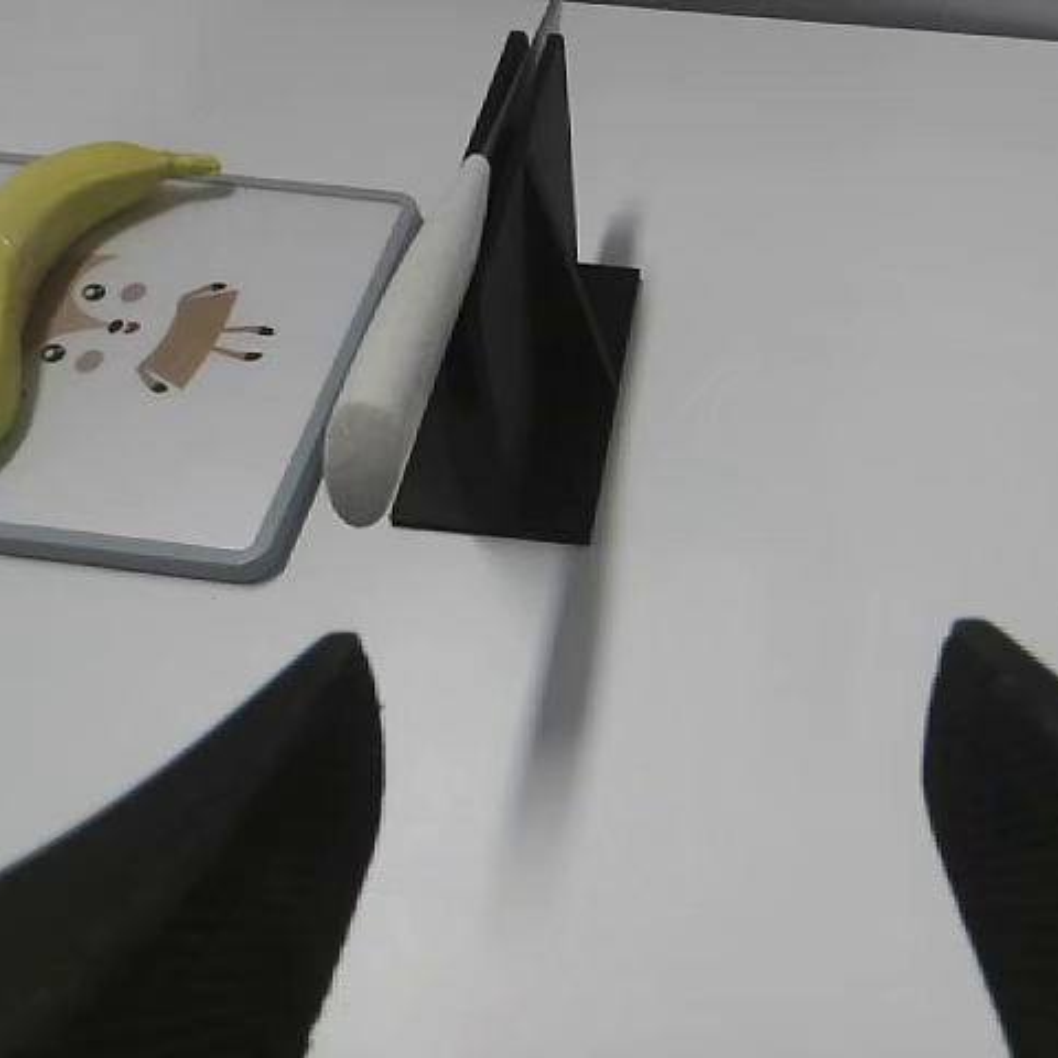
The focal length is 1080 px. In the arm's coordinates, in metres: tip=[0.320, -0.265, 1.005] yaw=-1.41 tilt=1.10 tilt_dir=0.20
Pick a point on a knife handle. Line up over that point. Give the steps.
Knife handle: at (404, 351)
Going straight down, the gripper lands: below the picture
Error right in the picture: about -0.067 m
Error up in the picture: about 0.138 m
Picture right, in the arm's axes = (cos(yaw), sin(yaw)) = (cos(-1.41), sin(-1.41)) = (0.160, -0.987)
Picture up, in the arm's axes = (-sin(yaw), cos(yaw)) = (0.987, 0.160)
Move = error right * picture right + error up * picture up = -0.067 * (0.160, -0.987) + 0.138 * (0.987, 0.160) = (0.125, 0.088) m
Target = tip + move = (0.320, -0.265) + (0.125, 0.088) = (0.445, -0.177) m
Distance to move = sqrt(0.125^2 + 0.088^2) = 0.153 m
Already lined up (within 0.02 m)? 0.153 >= 0.02, so no
